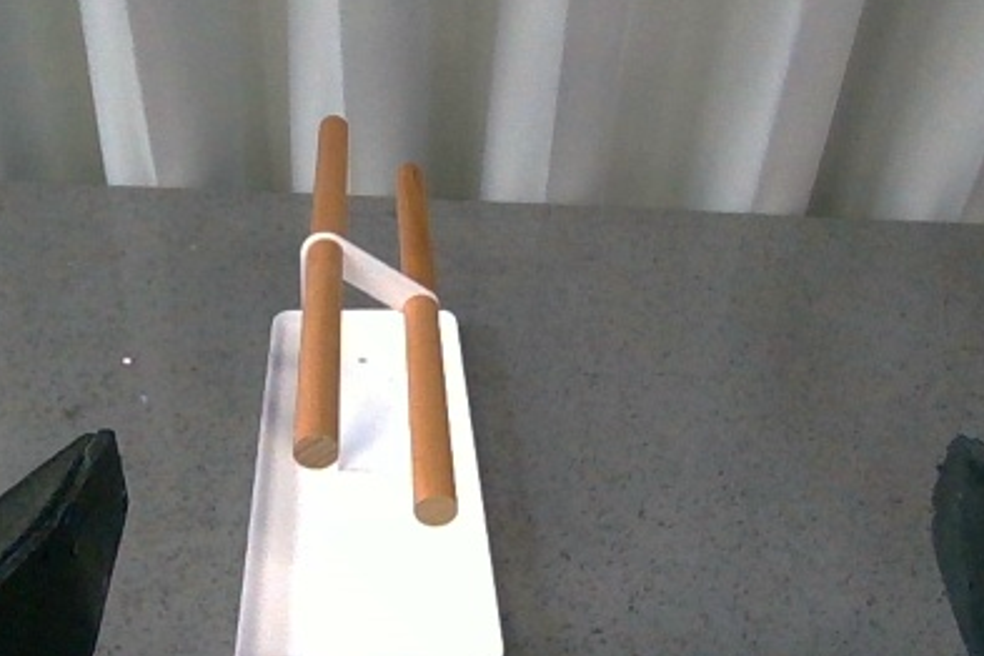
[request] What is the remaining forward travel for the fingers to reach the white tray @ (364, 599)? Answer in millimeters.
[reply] 215 millimeters ahead.
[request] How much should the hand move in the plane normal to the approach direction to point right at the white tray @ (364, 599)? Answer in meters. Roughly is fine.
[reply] It's 0.04 meters left and 0.26 meters down.
